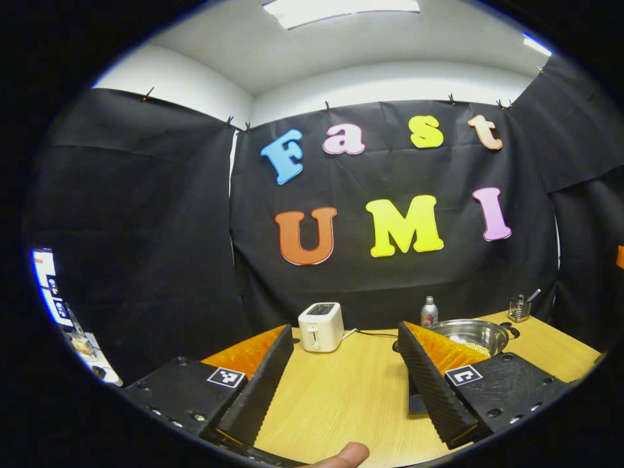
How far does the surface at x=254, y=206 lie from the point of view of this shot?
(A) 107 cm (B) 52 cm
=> A
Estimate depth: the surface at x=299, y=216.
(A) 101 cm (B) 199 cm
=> A
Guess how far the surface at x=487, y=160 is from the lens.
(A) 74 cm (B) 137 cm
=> A
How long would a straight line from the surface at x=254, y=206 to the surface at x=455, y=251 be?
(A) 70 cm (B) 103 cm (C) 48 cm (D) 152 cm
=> B
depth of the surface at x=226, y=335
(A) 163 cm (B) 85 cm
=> B
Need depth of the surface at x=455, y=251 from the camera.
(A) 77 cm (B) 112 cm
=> A
